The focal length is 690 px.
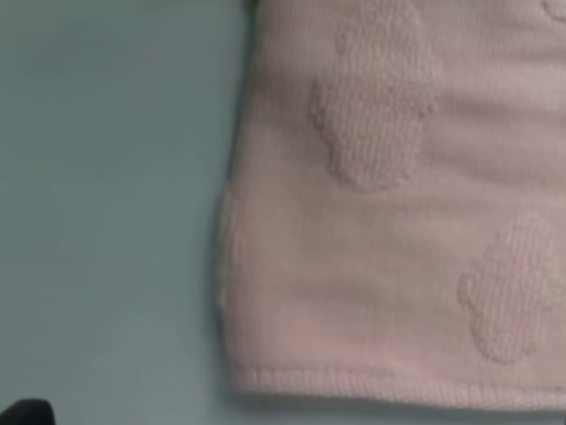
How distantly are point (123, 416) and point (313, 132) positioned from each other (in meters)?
0.09

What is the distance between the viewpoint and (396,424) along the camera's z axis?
0.595 ft

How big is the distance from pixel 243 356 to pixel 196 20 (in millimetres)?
85

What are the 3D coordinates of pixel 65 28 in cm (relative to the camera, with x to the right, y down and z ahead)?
(-5.4, -4.6, 17.8)

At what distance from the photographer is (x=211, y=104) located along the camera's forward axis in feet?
0.59

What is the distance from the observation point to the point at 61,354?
0.593 ft

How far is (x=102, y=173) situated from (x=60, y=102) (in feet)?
0.07

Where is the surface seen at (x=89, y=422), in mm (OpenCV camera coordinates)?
(-50, 55, 181)

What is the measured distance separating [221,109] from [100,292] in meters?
0.06

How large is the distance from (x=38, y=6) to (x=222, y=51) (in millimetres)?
47

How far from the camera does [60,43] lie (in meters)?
0.18

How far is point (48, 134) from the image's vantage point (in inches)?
7.05

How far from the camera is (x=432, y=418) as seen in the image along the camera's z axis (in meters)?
0.18

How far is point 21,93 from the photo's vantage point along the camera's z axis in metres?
0.18

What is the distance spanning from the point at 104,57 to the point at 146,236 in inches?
1.82

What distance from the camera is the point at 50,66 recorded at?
7.02 inches

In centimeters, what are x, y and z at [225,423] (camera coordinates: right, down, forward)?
(-1.5, 5.5, 18.2)

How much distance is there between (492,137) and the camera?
0.17m
